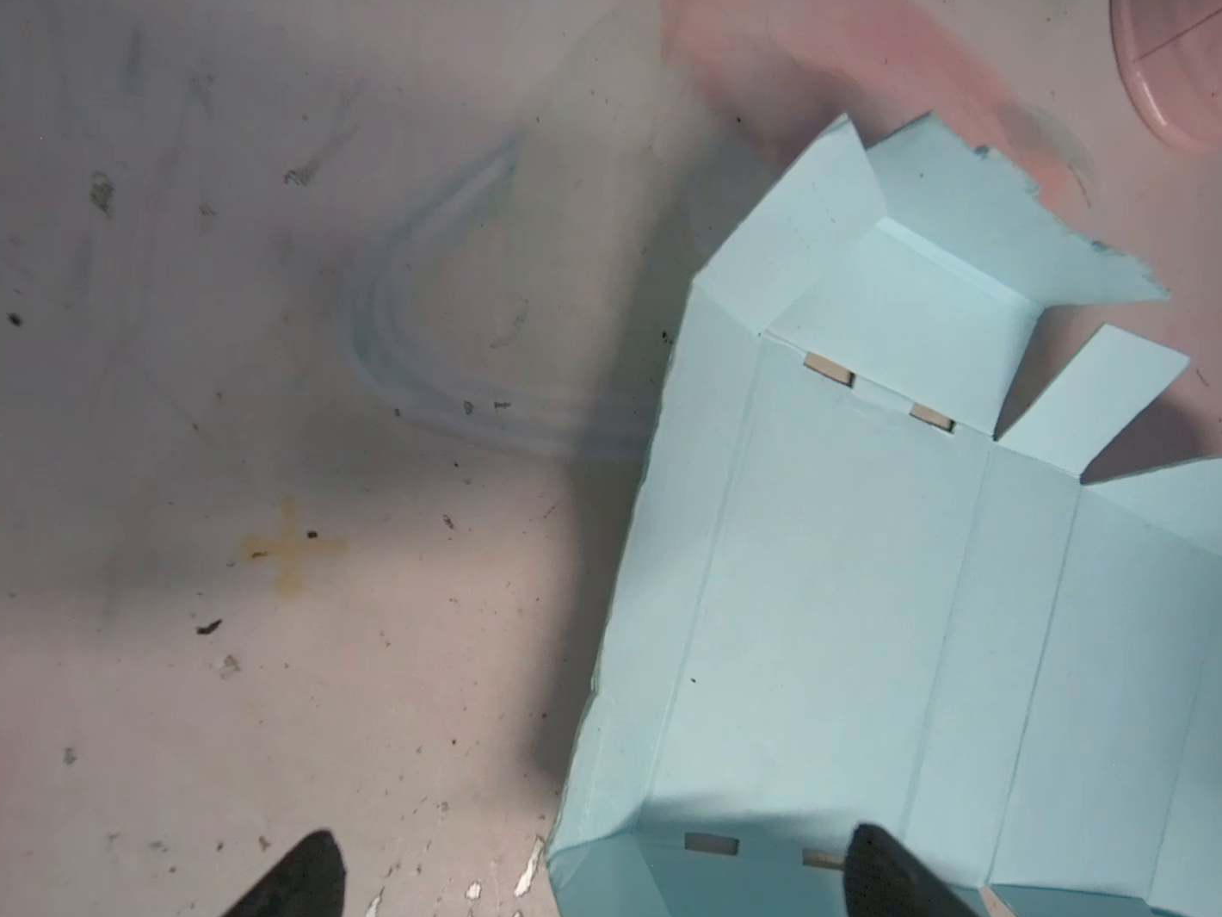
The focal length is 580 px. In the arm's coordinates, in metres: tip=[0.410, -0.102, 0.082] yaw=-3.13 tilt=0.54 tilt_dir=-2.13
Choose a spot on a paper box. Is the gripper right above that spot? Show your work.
Paper box: at (935, 641)
Spot straight below the gripper: (502, 706)
Offset right in the image ≈ 0.156 m
Offset up in the image ≈ 0.007 m
Image right, in the arm's axes = (cos(yaw), sin(yaw)) = (cos(-3.13), sin(-3.13)) = (-1.000, -0.012)
Image up, in the arm's axes = (-sin(yaw), cos(yaw)) = (0.012, -1.000)
Move = offset right × image right + offset up × image up = 0.156 × (-1.000, -0.012) + 0.007 × (0.012, -1.000) = (-0.156, -0.009) m
New position = tip + move = (0.410, -0.102) + (-0.156, -0.009) = (0.254, -0.111) m
Distance to move = √((-0.156)² + (-0.009)²) = 0.156 m
Lined up (within 0.02 m)? 0.156 ≥ 0.02, so no
